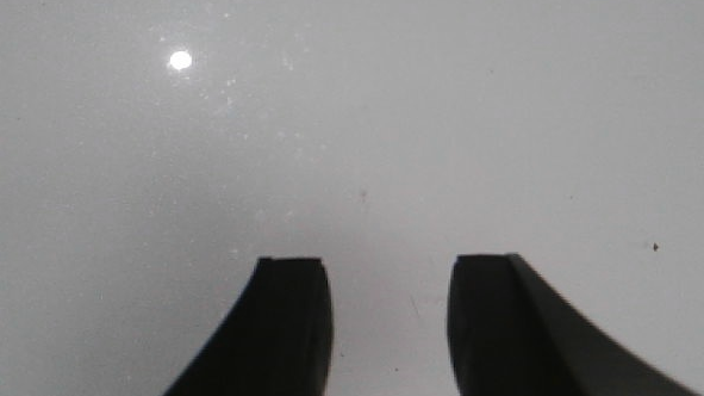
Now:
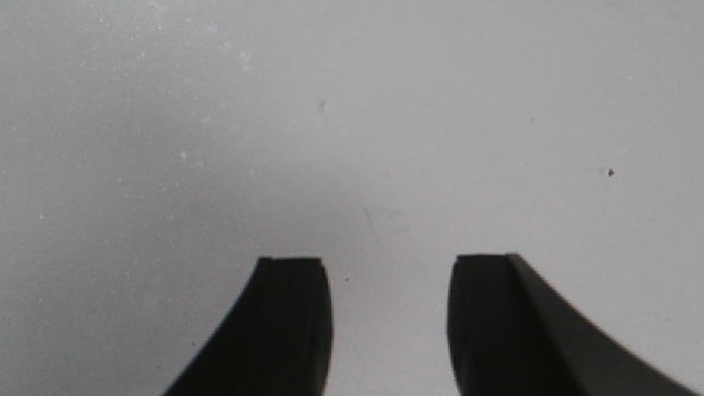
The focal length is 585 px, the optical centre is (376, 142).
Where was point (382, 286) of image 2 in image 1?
[433, 375]
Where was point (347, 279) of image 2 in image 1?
[397, 368]
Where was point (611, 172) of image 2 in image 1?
[656, 246]
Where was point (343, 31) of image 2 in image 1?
[381, 123]
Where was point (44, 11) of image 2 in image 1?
[110, 124]
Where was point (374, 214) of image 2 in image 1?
[420, 300]
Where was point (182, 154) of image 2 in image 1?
[235, 250]
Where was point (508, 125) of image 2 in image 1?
[546, 204]
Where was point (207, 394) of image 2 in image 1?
on the gripper
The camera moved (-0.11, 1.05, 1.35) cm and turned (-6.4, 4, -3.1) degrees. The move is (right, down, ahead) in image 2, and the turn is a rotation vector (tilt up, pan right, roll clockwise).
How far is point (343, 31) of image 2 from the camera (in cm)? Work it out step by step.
Match in image 1: (381, 123)
Lens distortion: small
Without the rotation = (381, 123) rotated by (6.4, -4, 3.1) degrees = (343, 56)
Parallax in y = 56 - 31 = 25 px
Pixels from centre = 56 - 142 = -86 px
Depth = (focal length * move down - pixels from centre * move ahead) / parallax = (585 * 1.05 - (-86) * 1.35) / 25 = (614.25 - (-116.1)) / 25 = 730.35 / 25 = 29.2 cm
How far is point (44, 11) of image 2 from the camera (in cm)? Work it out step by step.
Match in image 1: (110, 124)
Lens distortion: small
Without the rotation = (110, 124) rotated by (6.4, -4, 3.1) degrees = (59, 40)
Parallax in y = 40 - 11 = 29 px
Pixels from centre = 40 - 142 = -102 px
Depth = (focal length * move down - pixels from centre * move ahead) / parallax = (585 * 1.05 - (-102) * 1.35) / 29 = (614.25 - (-137.7)) / 29 = 751.95 / 29 = 25.9 cm
